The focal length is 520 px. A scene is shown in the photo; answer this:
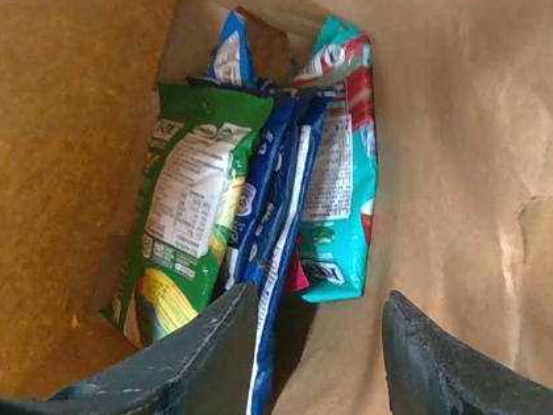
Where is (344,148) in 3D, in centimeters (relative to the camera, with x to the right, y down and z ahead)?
(3.9, -3.4, 29.8)

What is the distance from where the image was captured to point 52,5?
0.265m

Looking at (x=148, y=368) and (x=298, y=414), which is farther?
(x=298, y=414)

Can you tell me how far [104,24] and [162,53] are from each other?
0.066m

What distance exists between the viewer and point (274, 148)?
281 mm

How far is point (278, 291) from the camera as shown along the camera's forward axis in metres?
0.283

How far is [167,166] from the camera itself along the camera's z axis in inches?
12.51

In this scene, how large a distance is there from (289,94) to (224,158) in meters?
0.052

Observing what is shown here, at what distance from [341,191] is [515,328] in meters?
0.119

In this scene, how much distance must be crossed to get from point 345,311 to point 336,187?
0.079m

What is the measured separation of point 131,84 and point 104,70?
3.1 centimetres

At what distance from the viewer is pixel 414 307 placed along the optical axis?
119 millimetres

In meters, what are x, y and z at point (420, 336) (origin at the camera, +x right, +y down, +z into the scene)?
(0.029, 0.026, 0.100)

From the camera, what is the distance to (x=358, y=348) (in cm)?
31.3

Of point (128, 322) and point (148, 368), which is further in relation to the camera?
point (128, 322)

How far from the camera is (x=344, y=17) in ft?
0.968

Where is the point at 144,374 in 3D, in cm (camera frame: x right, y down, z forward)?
(-2.1, 2.7, 8.5)

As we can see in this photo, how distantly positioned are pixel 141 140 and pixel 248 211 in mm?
130

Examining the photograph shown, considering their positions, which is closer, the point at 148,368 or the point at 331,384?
the point at 148,368

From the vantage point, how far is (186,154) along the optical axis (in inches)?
12.15

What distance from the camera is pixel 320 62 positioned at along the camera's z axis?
30.1cm
